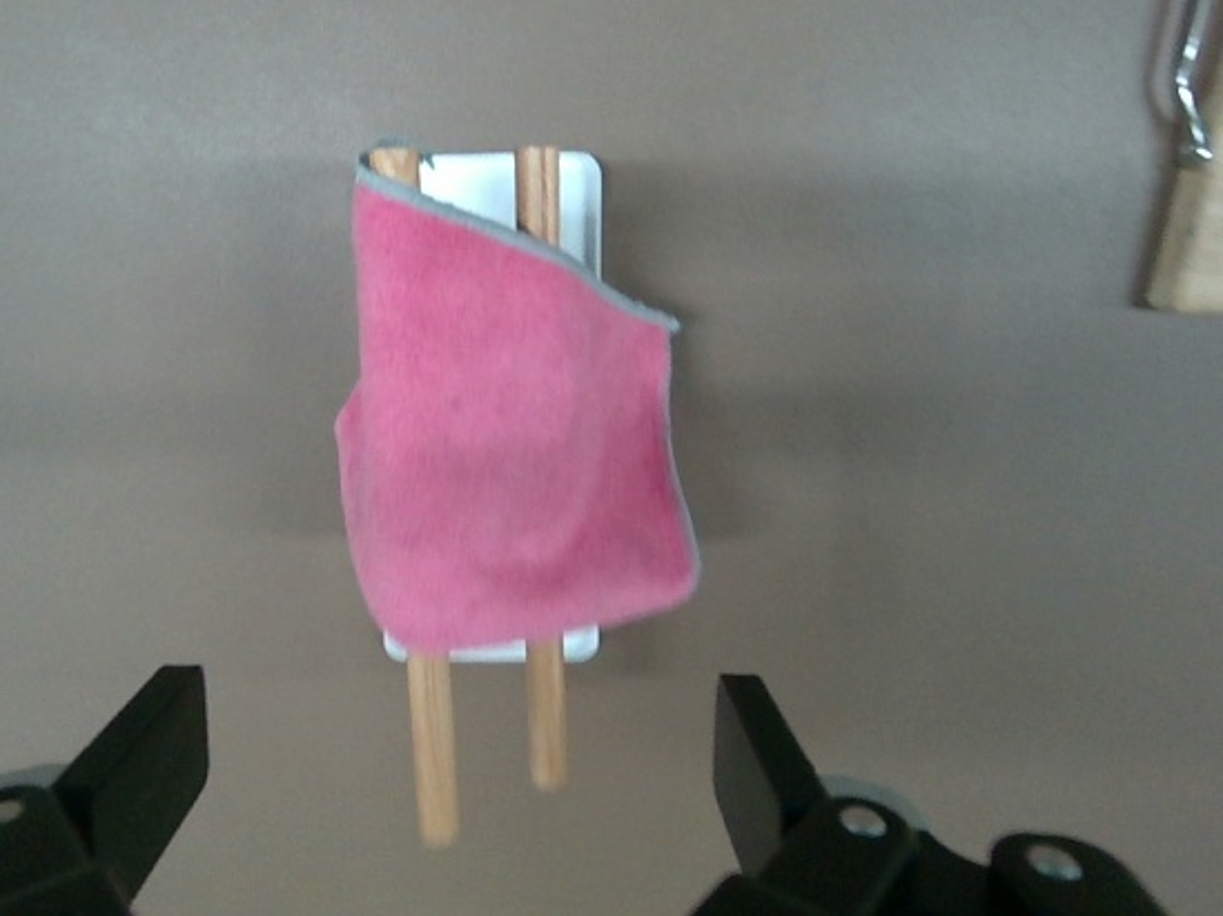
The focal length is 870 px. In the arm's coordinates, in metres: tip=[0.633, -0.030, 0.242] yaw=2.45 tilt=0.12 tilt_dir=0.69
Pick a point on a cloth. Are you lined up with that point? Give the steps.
Cloth: at (511, 449)
Going straight down, the gripper lands at: (493, 505)
Gap right in the image ≈ 0.006 m
Gap up in the image ≈ 0.018 m
Image right, in the arm's axes = (cos(yaw), sin(yaw)) = (cos(2.45), sin(2.45)) = (-0.770, 0.638)
Image up, in the arm's axes = (-sin(yaw), cos(yaw)) = (-0.638, -0.770)
Move = gap right * image right + gap up * image up = 0.006 * (-0.770, 0.638) + 0.018 * (-0.638, -0.770) = (-0.016, -0.010) m
Goal = tip + move = (0.633, -0.030) + (-0.016, -0.010) = (0.617, -0.040) m
Length of the move = sqrt((-0.016)^2 + (-0.010)^2) = 0.019 m
Lined up (within 0.02 m)? 0.019 < 0.02, so yes
